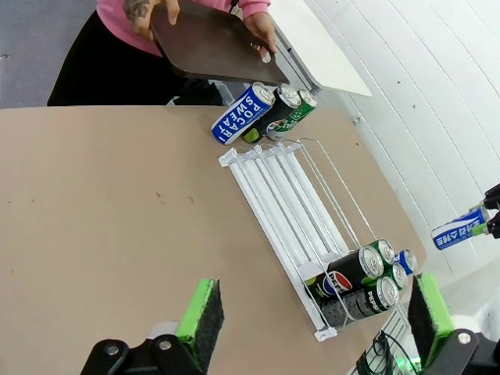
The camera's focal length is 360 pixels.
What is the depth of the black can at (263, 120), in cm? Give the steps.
Actual size ≈ 14.3 cm
Endpoints: (244, 140), (294, 90)
Size in pixels = sqrt((294 - 244)^2 + (140 - 90)^2) = 71 px
Distance from the camera = focal length * actual size / size in pixels = 360 * 14.3 / 71 = 72.5 cm
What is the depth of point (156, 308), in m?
0.421
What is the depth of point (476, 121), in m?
1.685
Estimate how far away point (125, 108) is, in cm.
55.3
